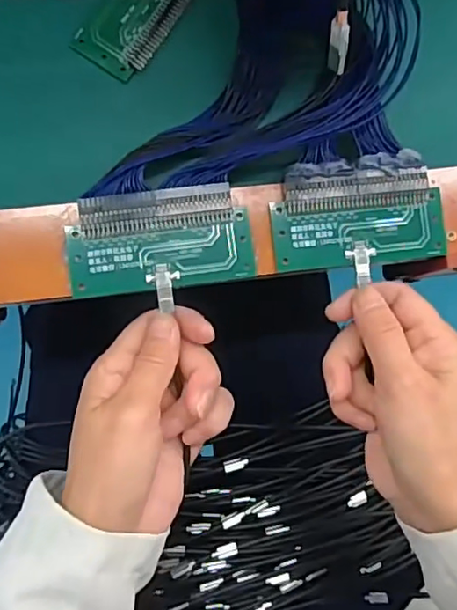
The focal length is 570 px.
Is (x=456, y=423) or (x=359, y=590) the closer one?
(x=456, y=423)

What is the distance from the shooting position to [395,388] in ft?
0.931

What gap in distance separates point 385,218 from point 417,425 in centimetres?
11.4

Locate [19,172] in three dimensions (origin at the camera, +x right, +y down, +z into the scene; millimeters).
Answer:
(-123, -78, 330)

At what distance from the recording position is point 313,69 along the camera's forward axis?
323 mm

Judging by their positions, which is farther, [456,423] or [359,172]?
[359,172]

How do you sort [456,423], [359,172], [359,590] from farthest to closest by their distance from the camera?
[359,590] > [359,172] > [456,423]

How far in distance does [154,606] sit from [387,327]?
0.835 feet

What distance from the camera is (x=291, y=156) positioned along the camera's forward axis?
0.316m

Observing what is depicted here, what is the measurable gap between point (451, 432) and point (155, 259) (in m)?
0.171

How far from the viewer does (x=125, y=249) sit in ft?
0.993

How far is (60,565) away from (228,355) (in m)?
0.221

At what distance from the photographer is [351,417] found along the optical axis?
0.322m

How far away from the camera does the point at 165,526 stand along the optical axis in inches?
11.60

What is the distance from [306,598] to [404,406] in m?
0.200

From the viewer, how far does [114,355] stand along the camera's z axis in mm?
299

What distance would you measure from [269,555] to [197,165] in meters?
0.281

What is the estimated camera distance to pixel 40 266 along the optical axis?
29.9cm

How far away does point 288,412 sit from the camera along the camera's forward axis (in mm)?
441

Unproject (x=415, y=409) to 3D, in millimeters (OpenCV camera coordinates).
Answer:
(90, 50, 280)

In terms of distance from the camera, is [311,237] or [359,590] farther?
[359,590]

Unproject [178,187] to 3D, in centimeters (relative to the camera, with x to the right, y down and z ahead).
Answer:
(-2.7, -6.4, 30.4)

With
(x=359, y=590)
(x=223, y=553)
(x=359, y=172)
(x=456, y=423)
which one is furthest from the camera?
(x=359, y=590)
